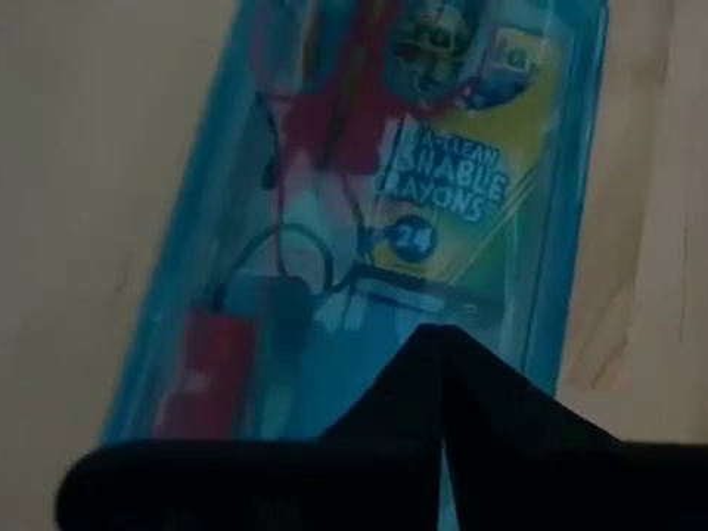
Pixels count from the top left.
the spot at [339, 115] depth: 173 millimeters
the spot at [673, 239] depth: 216 millimeters
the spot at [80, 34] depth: 178 millimeters
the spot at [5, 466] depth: 156 millimeters
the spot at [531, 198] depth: 183 millimeters
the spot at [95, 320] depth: 166 millimeters
